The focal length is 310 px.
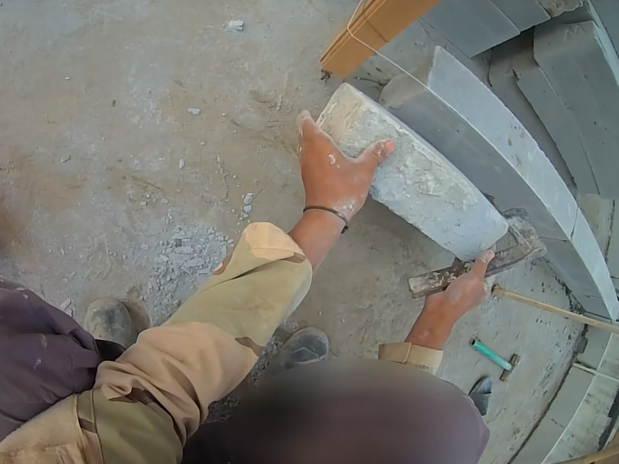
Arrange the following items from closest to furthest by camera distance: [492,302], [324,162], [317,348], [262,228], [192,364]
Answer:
[192,364] → [262,228] → [324,162] → [317,348] → [492,302]

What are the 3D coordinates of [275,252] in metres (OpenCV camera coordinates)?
(-0.031, 0.019, 0.279)

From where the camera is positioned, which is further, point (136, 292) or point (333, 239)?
point (136, 292)

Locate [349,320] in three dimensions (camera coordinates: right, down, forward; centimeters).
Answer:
(8.7, 17.9, 61.3)

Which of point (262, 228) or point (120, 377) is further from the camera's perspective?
point (262, 228)

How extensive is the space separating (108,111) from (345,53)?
0.410 m

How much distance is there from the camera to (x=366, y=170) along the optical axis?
33.5 centimetres

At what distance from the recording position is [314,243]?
30.2 centimetres

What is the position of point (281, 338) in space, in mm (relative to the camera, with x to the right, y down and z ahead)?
(-48, 206, 569)

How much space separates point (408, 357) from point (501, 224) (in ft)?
0.834

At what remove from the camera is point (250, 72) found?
1.612ft

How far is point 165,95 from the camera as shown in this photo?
0.450m

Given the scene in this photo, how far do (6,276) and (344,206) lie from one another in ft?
2.081

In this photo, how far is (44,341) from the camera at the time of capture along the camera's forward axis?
139 mm

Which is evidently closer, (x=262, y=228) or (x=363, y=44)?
(x=262, y=228)

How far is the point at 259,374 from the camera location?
55.6 centimetres

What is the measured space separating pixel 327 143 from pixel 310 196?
61 millimetres

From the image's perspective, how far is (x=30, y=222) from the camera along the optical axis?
389 mm

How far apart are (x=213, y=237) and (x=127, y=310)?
0.212m

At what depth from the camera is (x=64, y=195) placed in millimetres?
410

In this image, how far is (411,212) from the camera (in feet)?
1.372

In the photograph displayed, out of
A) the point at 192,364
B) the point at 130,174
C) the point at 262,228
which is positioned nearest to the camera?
the point at 192,364

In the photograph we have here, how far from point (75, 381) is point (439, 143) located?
65.6 cm
